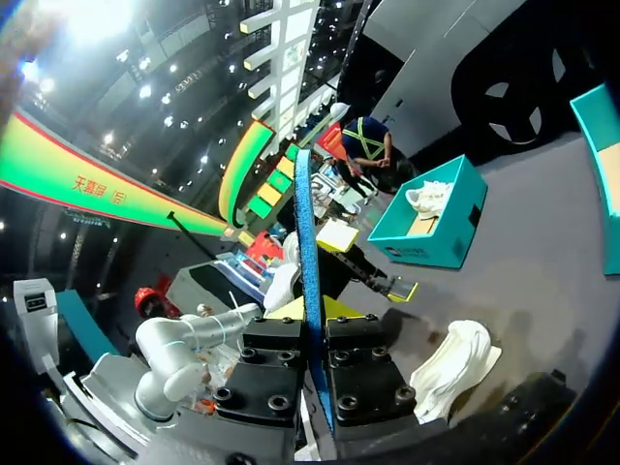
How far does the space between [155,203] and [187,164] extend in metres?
1.682

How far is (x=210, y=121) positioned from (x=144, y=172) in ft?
8.443

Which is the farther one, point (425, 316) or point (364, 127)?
point (364, 127)

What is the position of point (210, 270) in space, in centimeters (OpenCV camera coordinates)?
(-323.0, 148.7, 567.8)

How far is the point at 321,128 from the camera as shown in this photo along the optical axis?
7.691 metres

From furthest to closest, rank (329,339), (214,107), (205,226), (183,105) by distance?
(205,226)
(214,107)
(183,105)
(329,339)

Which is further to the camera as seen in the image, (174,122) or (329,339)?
(174,122)

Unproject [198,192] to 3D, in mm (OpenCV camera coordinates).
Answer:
(-4375, -1148, 6769)

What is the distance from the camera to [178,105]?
154.29 inches

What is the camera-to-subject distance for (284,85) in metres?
6.123

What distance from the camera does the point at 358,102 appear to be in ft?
7.584

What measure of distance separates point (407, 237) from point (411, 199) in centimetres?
28.2

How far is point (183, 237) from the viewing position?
6.496m

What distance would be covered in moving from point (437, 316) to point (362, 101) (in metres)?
2.596

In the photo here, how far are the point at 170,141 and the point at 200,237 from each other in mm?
3767

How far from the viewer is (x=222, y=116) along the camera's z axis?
17.927 feet

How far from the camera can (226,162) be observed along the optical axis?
6.995 meters

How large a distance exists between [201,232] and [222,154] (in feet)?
9.994

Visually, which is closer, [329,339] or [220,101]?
[329,339]

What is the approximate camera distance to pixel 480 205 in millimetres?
453

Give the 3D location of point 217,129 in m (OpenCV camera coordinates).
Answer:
(-3.192, -3.072, 5.703)

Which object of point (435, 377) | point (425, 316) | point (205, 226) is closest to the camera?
point (435, 377)

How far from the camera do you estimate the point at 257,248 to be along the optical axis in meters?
7.175
